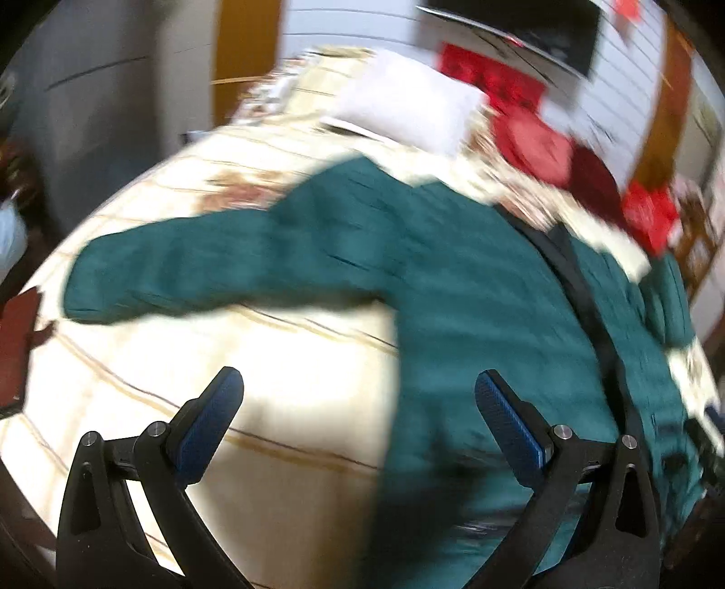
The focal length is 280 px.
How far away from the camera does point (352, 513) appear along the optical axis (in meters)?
0.115

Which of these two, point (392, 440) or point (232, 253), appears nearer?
point (392, 440)

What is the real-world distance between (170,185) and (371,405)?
1.367 ft

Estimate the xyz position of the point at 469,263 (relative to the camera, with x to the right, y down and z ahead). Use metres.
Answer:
(0.100, -0.031, 0.238)

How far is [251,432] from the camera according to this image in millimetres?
139

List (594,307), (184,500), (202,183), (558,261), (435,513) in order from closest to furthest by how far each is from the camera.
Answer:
(184,500) < (435,513) < (594,307) < (558,261) < (202,183)

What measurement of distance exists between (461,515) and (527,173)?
1.144 m

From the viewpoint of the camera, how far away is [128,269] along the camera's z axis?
171mm

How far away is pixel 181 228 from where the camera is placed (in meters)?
0.215

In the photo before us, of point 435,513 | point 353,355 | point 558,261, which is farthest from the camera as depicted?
point 558,261

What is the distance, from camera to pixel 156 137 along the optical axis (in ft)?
3.165

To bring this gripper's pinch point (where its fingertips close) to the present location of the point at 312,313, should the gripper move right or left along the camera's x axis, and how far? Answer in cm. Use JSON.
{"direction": "left", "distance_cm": 3.4}

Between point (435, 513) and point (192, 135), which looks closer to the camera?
point (435, 513)

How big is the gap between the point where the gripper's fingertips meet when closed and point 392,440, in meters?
0.048

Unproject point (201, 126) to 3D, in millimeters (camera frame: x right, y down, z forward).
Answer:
(-770, -844, 1027)

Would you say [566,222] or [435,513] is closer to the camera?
[435,513]

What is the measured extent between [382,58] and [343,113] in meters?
0.279

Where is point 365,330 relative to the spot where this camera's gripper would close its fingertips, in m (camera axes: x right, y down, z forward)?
(0.005, -0.011, 0.073)

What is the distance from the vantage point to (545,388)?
0.155 m

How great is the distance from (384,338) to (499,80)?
1.202 metres

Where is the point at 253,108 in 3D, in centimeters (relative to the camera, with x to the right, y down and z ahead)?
(-31.8, -57.0, 66.2)

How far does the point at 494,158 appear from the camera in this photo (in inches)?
33.75

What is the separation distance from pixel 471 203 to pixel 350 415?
31.2 centimetres

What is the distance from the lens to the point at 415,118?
0.630 metres

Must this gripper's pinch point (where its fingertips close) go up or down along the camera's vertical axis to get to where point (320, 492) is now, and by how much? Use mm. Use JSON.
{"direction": "down", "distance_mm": 69}

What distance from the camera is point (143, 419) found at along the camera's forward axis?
126 millimetres

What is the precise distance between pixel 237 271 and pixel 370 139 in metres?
0.566
